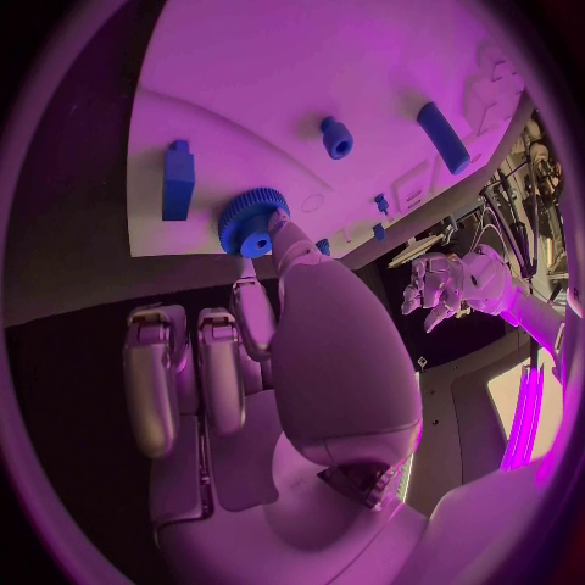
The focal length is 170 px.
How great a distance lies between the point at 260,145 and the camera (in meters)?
0.08

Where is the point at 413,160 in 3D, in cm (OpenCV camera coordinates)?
(13.0, -10.9, 12.0)

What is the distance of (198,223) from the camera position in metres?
0.11

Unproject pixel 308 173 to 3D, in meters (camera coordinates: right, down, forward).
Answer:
(0.016, -0.071, 0.111)

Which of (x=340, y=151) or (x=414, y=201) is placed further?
(x=414, y=201)

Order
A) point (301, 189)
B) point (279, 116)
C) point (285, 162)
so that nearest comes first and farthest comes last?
point (279, 116) → point (285, 162) → point (301, 189)

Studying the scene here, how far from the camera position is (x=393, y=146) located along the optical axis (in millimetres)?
100

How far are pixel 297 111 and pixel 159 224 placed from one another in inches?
4.24

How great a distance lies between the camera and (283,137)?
7.3 cm

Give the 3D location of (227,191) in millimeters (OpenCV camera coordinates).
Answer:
(-41, -54, 99)

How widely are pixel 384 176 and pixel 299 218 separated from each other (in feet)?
0.32

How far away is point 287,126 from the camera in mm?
68

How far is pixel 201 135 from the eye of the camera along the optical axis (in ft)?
0.19

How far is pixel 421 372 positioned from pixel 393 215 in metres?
3.49

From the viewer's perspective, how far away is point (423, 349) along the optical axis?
7.853 ft

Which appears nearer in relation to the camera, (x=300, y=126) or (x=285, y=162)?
(x=300, y=126)

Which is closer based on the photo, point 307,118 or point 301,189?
point 307,118

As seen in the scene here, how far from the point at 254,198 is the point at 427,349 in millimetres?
3547

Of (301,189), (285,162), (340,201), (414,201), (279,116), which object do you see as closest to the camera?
(279,116)

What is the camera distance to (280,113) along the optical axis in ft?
0.20

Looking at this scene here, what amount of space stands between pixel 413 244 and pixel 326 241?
5.167 feet

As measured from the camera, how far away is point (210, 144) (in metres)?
0.07

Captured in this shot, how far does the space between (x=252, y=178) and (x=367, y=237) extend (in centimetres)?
28.3
